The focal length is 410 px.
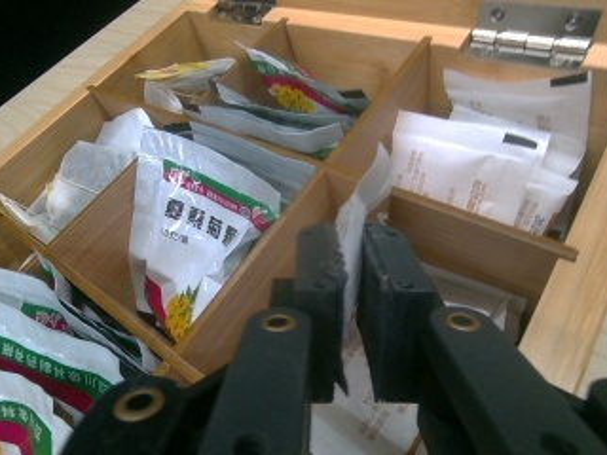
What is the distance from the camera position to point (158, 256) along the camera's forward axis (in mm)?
156

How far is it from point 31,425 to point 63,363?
0.056 ft

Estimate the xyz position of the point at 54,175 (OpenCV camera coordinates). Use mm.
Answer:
(-119, -25, 196)

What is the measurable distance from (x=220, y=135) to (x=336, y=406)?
0.323 ft

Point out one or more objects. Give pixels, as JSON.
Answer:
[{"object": "thin white sachet", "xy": [370, 181]}]

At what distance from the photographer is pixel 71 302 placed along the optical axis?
11.8 centimetres

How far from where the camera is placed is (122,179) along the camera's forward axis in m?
0.153

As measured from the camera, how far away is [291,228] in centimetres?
12.4

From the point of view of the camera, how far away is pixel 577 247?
9.4cm

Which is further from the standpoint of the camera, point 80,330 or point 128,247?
point 128,247

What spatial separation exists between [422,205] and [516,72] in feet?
0.218

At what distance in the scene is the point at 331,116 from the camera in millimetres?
134

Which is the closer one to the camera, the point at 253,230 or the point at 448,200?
the point at 253,230

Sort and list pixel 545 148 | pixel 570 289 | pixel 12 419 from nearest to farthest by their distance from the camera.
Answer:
pixel 570 289 → pixel 12 419 → pixel 545 148

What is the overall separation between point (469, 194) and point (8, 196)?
193 millimetres

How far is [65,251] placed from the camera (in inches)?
5.66

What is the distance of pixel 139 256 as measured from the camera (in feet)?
0.527

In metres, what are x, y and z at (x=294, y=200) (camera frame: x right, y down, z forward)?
(-0.003, -0.008, 0.123)
